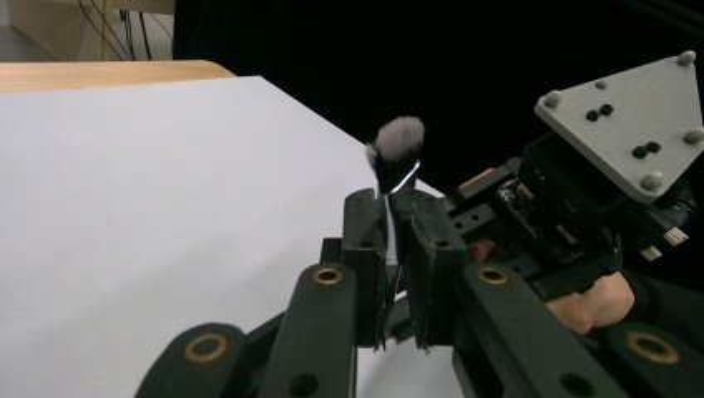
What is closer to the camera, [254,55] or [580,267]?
[580,267]

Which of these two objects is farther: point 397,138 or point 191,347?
point 397,138

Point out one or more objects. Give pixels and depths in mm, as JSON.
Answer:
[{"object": "grey-white tuft", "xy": [399, 140], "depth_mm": 83}]

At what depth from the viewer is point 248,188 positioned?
1.145 ft

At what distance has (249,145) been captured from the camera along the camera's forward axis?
0.411m

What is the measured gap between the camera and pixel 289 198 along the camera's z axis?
14.29 inches

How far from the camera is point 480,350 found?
0.068m

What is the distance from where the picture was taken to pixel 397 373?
9.97 inches

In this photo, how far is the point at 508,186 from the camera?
0.612ft

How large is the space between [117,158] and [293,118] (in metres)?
0.251

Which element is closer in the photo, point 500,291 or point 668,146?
point 500,291

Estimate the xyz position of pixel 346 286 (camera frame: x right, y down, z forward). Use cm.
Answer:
(-0.1, 1.6, 6.8)

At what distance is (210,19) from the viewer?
4.270 feet

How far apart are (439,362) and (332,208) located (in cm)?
17.8

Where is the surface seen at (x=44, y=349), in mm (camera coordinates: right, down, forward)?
(-157, 76, 182)

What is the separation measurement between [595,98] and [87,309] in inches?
10.95

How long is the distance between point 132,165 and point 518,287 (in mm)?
333

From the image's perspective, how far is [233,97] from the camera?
49.4cm
